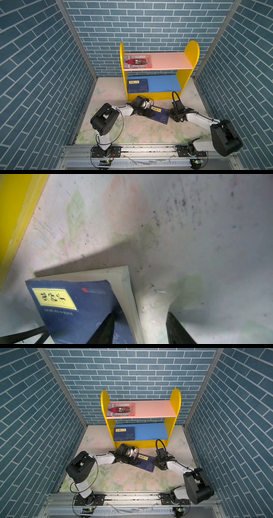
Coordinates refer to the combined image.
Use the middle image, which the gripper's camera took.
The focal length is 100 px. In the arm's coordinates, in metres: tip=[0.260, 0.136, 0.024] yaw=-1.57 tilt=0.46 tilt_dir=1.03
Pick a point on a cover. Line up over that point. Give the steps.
Cover: pixel (82, 309)
Spot straight below the gripper: (142, 308)
Offset right in the image ~ -0.070 m
Offset up in the image ~ -0.007 m
Image right, in the arm's axes = (cos(yaw), sin(yaw)) = (cos(-1.57), sin(-1.57)) = (0.001, -1.000)
Image up, in the arm's axes = (-sin(yaw), cos(yaw)) = (1.000, 0.001)
Move = offset right * image right + offset up * image up = -0.070 * (0.001, -1.000) + (-0.007) * (1.000, 0.001) = (-0.007, 0.070) m
Goal = tip + move = (0.260, 0.136) + (-0.007, 0.070) = (0.253, 0.206) m
Length of the move = sqrt((-0.007)**2 + 0.070**2) = 0.070 m
Lined up before moving (within 0.02 m)? 0.070 >= 0.02, so no
